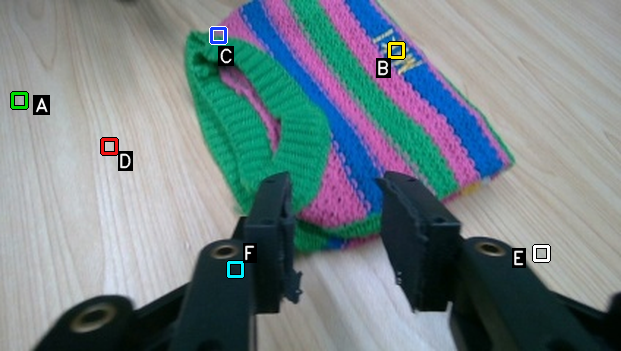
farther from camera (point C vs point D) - point C
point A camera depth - 16.9 cm
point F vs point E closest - point F
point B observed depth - 16.9 cm
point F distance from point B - 14.9 cm
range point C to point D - 8.8 cm
